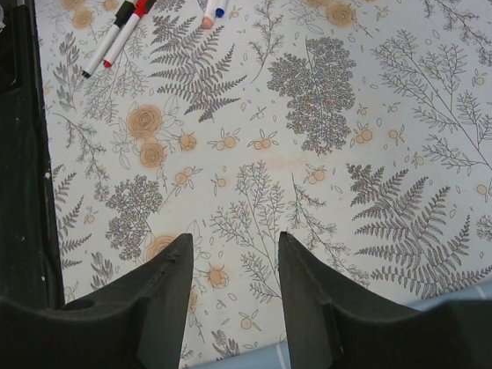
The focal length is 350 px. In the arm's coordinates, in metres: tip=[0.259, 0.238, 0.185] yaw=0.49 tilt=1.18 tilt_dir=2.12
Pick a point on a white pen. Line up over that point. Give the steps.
White pen: at (124, 13)
Where the gripper would land: (265, 275)
Offset right in the image: about -0.156 m
Offset up in the image: about 0.298 m
Image right, in the arm's axes = (cos(yaw), sin(yaw)) = (cos(0.49), sin(0.49)) = (0.882, 0.471)
Image up, in the arm's axes = (-sin(yaw), cos(yaw)) = (-0.471, 0.882)
Move = offset right * image right + offset up * image up = -0.156 * (0.882, 0.471) + 0.298 * (-0.471, 0.882) = (-0.278, 0.189) m
Target = tip + move = (0.259, 0.238) + (-0.278, 0.189) = (-0.019, 0.427) m
Distance to move = sqrt((-0.278)^2 + 0.189^2) = 0.336 m
Lined up before moving (within 0.02 m)? 0.336 >= 0.02, so no
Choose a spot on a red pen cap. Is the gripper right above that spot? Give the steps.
Red pen cap: at (145, 2)
Where the gripper would land: (265, 275)
Offset right in the image: about -0.130 m
Offset up in the image: about 0.309 m
Image right, in the arm's axes = (cos(yaw), sin(yaw)) = (cos(0.49), sin(0.49)) = (0.882, 0.471)
Image up, in the arm's axes = (-sin(yaw), cos(yaw)) = (-0.471, 0.882)
Move = offset right * image right + offset up * image up = -0.130 * (0.882, 0.471) + 0.309 * (-0.471, 0.882) = (-0.260, 0.211) m
Target = tip + move = (0.259, 0.238) + (-0.260, 0.211) = (-0.001, 0.449) m
Distance to move = sqrt((-0.260)^2 + 0.211^2) = 0.335 m
Lined up (within 0.02 m)? 0.335 >= 0.02, so no
